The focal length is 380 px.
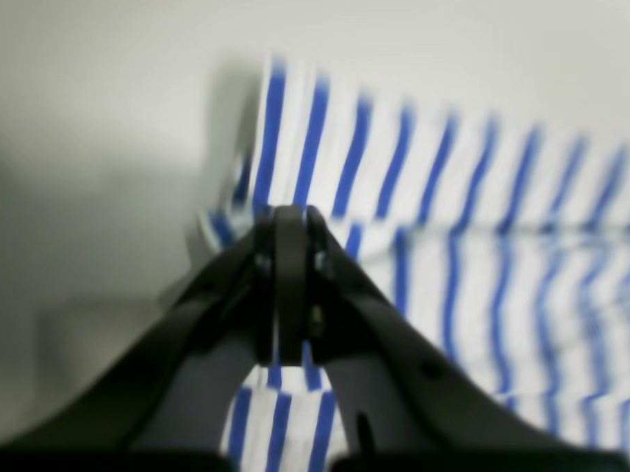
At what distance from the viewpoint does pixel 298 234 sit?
0.10m

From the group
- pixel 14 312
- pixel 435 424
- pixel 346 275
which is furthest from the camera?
pixel 14 312

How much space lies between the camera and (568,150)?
6.32 inches

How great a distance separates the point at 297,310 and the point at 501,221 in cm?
10.8

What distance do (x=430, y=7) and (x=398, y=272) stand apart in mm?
110

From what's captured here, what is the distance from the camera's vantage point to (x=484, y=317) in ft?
0.52

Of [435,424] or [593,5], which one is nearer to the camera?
[435,424]

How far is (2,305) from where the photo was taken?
142 millimetres

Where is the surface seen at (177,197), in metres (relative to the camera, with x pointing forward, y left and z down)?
(0.149, 0.056, -0.016)

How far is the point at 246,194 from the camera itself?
15.0cm

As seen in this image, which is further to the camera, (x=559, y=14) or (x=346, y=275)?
(x=559, y=14)

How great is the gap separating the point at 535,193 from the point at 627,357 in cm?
7.8

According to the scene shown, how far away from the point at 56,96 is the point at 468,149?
0.562 ft

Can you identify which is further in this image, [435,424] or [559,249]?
[559,249]

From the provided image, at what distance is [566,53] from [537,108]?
27mm

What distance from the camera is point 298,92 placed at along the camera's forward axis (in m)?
0.15

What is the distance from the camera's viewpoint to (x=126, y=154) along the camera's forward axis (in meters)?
0.15

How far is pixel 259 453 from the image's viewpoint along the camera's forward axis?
144 millimetres

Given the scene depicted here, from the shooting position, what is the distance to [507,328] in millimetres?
162

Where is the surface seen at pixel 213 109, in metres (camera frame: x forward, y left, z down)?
(0.152, 0.042, -0.052)

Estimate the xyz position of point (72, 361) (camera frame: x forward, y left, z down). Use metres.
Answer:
(0.143, 0.098, 0.051)

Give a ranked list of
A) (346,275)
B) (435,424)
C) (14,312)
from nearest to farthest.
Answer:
1. (435,424)
2. (346,275)
3. (14,312)

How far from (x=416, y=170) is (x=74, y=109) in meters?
0.14
